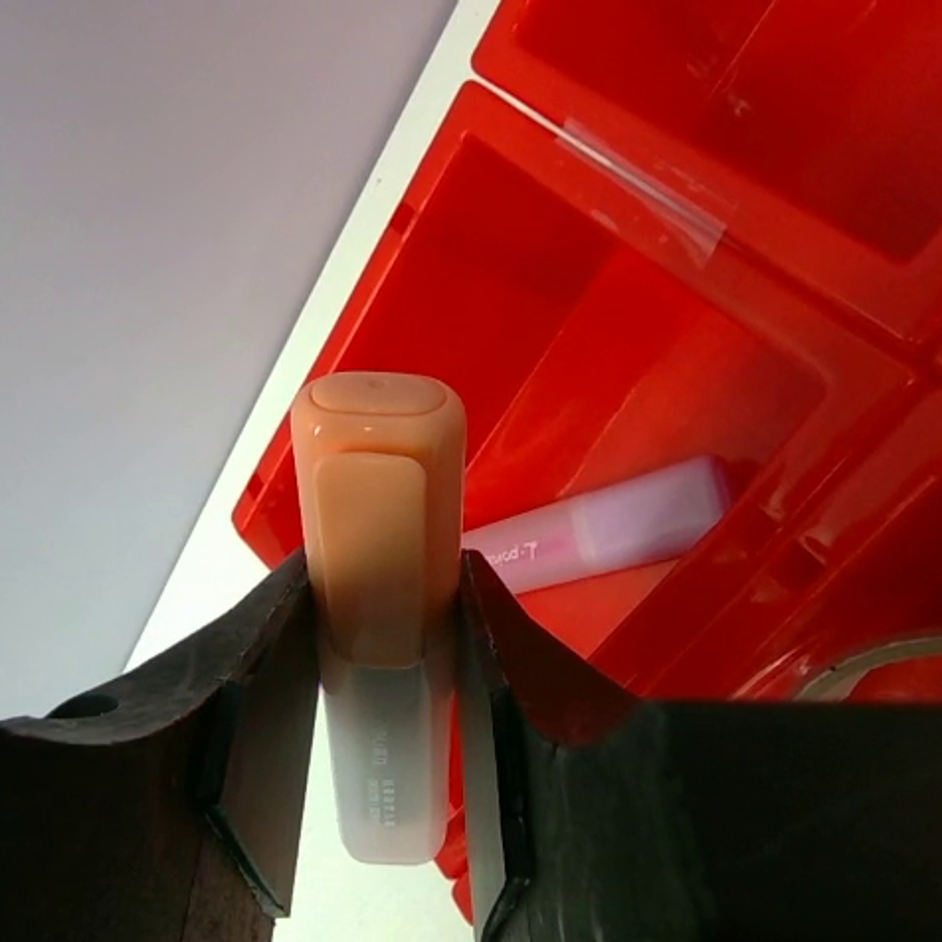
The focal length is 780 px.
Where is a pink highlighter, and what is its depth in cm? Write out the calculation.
Position in the image: (600, 539)
Edge pixels: (589, 493), (613, 570)
Size in pixels = √((613 − 589)² + (570 − 493)²) = 81 px
Real size ≈ 2.3 cm
Distance = focal length × real size / size in pixels = 780 × 2.3 / 81 = 22.1 cm
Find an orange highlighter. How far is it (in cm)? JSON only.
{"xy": [378, 466], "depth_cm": 10.1}
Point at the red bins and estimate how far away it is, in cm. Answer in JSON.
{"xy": [661, 355], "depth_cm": 22.5}
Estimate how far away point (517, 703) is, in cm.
7.7
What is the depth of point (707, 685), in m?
0.14
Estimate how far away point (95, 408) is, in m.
0.32
